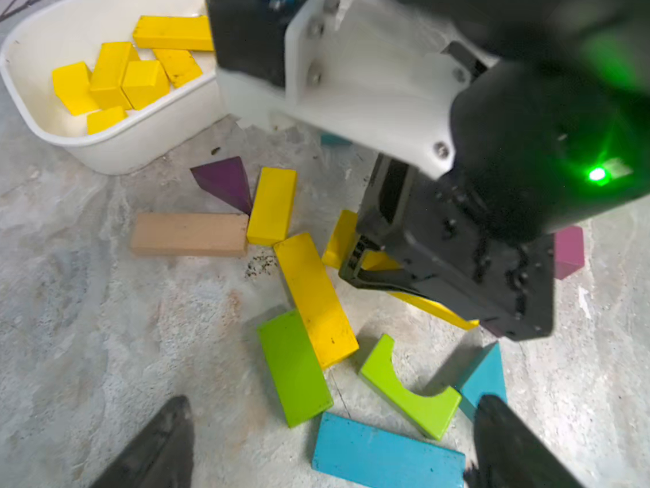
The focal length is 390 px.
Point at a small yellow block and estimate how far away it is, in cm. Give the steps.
Position in the image: (269, 221)
Edge pixels: (265, 246), (278, 168)
Size in the image = sqrt((278 - 265)^2 + (246 - 168)^2) = 79 px
Real size ≈ 6.3 cm
Distance from the camera = focal length * real size / size in the image = 390 * 6.3 / 79 = 31.1 cm
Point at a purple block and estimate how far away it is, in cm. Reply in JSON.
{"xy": [223, 178], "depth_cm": 30.8}
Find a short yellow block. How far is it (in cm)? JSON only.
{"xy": [162, 32], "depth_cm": 38.2}
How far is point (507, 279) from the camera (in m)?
0.127
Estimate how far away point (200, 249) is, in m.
0.297
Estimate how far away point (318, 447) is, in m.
0.236
